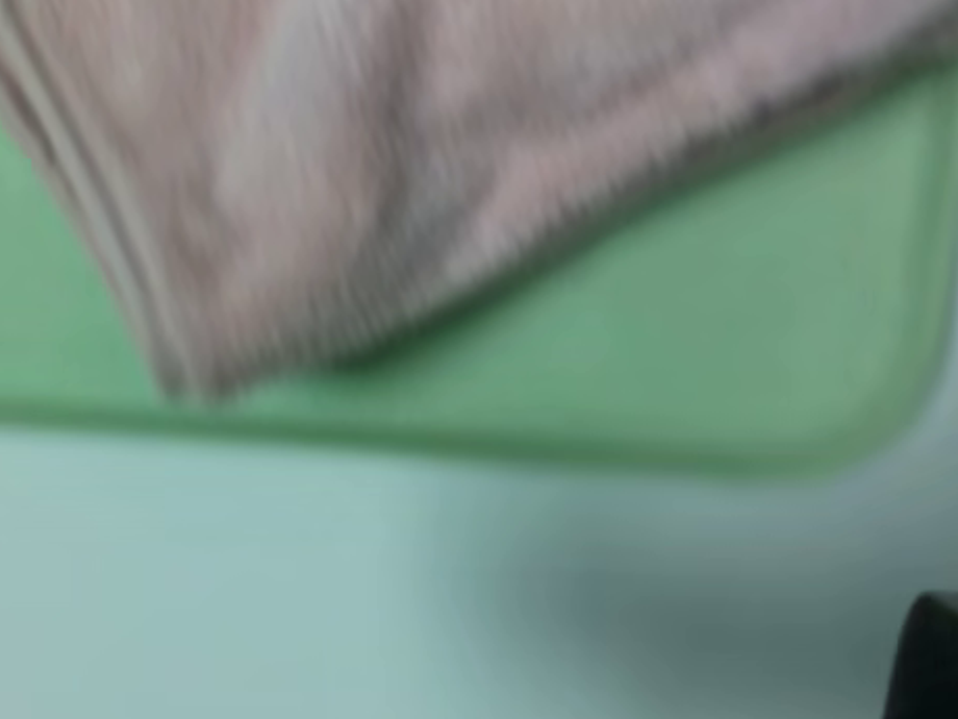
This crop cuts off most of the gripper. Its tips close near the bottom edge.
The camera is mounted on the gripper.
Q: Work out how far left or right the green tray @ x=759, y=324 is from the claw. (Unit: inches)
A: Maybe 3.7in to the right.
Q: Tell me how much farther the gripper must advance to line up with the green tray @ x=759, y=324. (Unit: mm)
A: About 155mm along the axis.
